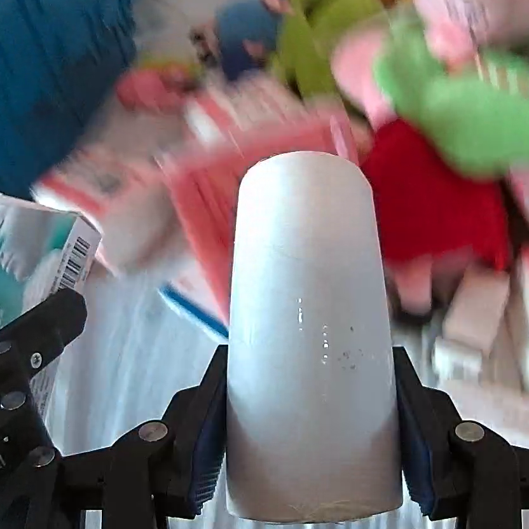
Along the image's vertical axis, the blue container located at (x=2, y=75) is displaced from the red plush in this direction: up.
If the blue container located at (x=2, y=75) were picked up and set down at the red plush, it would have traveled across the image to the right.
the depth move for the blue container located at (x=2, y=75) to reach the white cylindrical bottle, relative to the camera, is closer
